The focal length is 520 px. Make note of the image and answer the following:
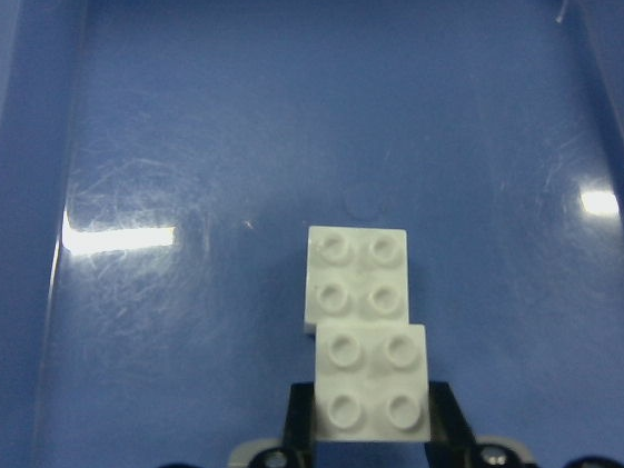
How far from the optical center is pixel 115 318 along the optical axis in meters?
0.177

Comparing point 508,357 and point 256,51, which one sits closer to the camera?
point 508,357

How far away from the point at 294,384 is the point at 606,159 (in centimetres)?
15.1

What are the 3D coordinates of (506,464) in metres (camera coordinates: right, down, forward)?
(0.041, 0.049, 0.109)

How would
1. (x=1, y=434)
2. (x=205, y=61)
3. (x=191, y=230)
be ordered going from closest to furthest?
(x=1, y=434)
(x=191, y=230)
(x=205, y=61)

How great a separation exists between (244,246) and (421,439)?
0.088 metres

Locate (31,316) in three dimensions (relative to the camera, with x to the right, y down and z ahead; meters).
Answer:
(-0.091, 0.027, 0.172)

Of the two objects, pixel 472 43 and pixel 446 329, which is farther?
pixel 472 43

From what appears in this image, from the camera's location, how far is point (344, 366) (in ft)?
0.483

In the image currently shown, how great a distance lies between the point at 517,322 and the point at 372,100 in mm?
103

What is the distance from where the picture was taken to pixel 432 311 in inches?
7.06

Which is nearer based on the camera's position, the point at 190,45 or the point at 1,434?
the point at 1,434

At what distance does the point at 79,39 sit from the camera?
21.6 centimetres

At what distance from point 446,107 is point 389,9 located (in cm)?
5.5

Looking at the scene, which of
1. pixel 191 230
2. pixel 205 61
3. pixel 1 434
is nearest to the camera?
pixel 1 434

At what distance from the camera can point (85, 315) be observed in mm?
177

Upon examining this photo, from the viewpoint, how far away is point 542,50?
22.0 cm

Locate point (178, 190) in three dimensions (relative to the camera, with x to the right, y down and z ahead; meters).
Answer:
(-0.049, -0.016, 0.194)

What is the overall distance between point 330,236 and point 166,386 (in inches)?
2.83

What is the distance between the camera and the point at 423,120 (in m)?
0.207

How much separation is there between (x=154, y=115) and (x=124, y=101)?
1.4 centimetres

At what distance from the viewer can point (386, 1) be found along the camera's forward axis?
228mm

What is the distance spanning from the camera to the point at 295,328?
177 mm
